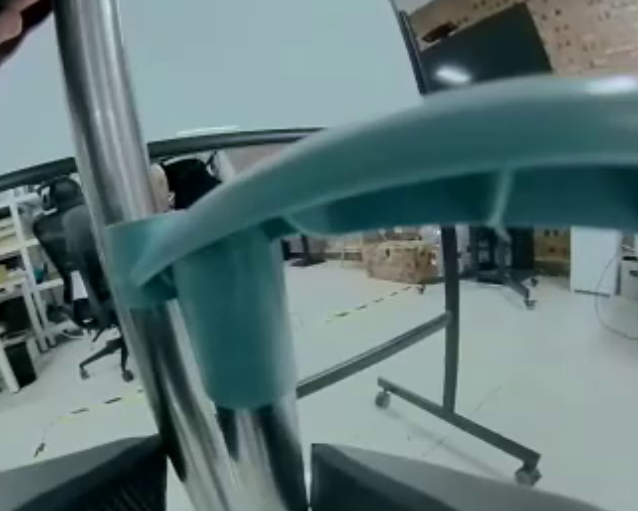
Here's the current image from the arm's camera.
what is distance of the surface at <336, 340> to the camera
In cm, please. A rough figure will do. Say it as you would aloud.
One hundred sixty-four centimetres

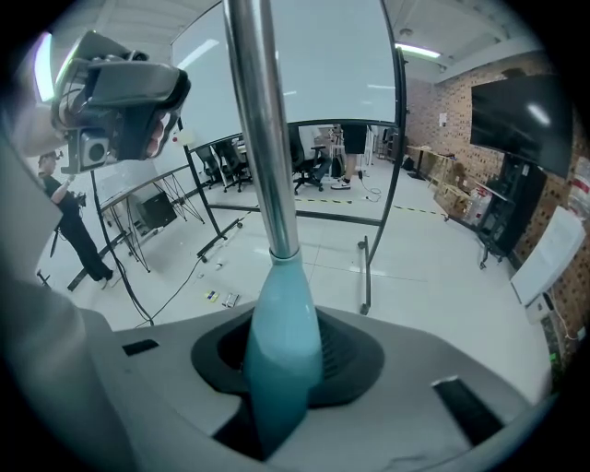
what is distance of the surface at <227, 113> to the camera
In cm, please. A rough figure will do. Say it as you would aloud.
Fifty-four centimetres

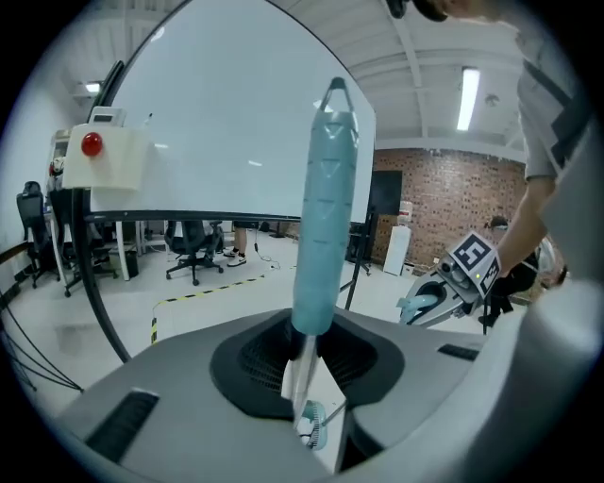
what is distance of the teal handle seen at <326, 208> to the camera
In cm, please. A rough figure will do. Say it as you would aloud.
Six centimetres

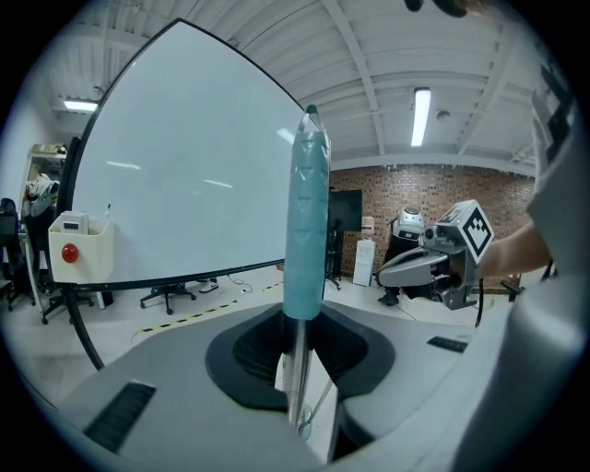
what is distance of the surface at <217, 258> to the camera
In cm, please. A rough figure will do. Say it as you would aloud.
Thirty-eight centimetres

